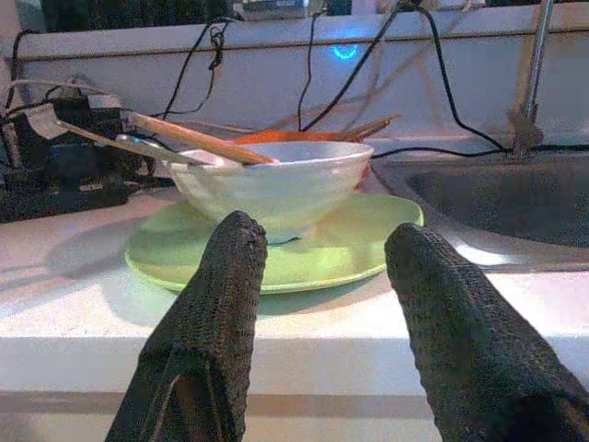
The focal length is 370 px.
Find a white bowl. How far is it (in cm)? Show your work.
Location: (289, 193)
Edges: (181, 192), (352, 192)
Size in the image = 352 - 181 = 171 px
Physical size ≈ 12.0 cm
Distance = focal length × physical size / size in the image = 370 × 12.0 / 171 = 26.0 cm
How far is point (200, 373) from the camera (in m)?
0.058
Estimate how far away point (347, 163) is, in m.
0.245
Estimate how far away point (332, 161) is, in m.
0.235
